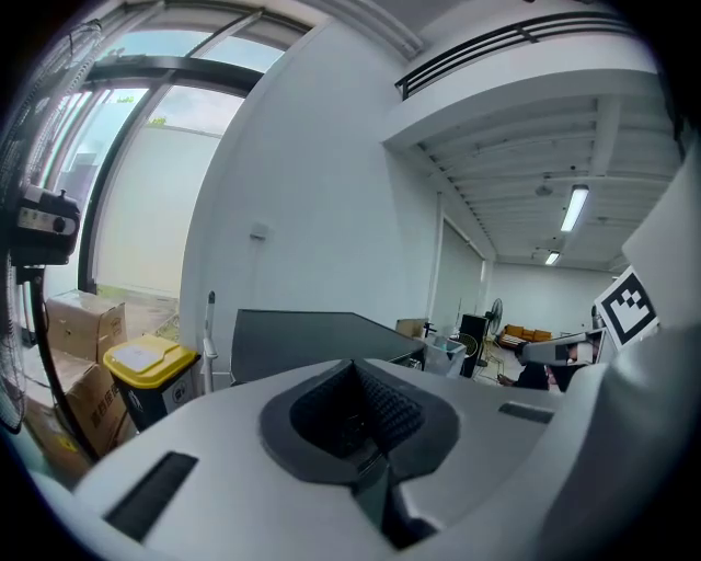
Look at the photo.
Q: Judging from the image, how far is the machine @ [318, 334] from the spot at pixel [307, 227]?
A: 28.7 in
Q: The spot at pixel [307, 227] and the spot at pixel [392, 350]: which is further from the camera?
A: the spot at pixel [307, 227]
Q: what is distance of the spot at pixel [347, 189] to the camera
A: 44.5 in
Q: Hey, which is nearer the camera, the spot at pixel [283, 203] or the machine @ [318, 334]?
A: the machine @ [318, 334]
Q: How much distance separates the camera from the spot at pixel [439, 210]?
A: 75.8 in
